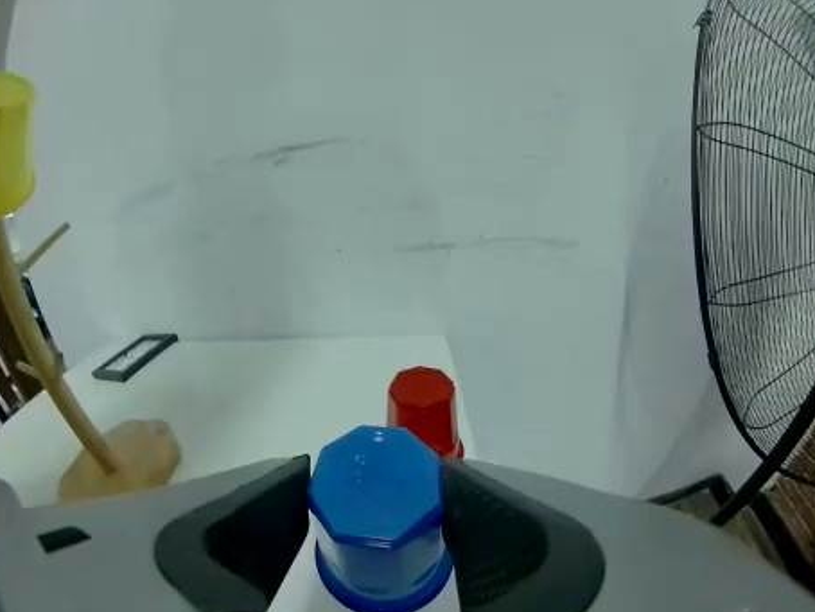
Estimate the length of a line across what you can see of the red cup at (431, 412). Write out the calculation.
Actual size: about 4.9 cm
Endpoints: (388, 412), (456, 412)
Size in pixels = 456 - 388 = 68 px
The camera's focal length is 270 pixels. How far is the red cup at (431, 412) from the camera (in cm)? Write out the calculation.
Depth = focal length * actual size / size in pixels = 270 * 4.9 / 68 = 19.5 cm
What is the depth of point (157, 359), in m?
0.43
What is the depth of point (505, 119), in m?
0.28
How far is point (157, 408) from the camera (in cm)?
30.6
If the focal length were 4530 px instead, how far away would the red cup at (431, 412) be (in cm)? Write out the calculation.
Depth = focal length * actual size / size in pixels = 4530 * 4.9 / 68 = 326.4 cm
